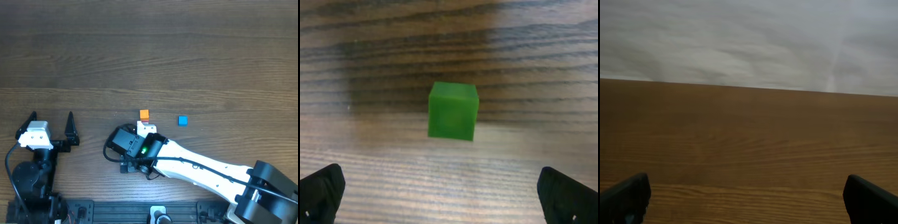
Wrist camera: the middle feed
Project the fingertip-to-green cube located at (453, 111) vector onto the approach axis: how long is it?
About 20 mm along the axis.
Operator here: in the gripper camera, should I jog up or down to aim at the green cube located at (453, 111)?
Shift up.
lateral delta fingertips to the green cube located at (453, 111)
Around 7 mm to the right.
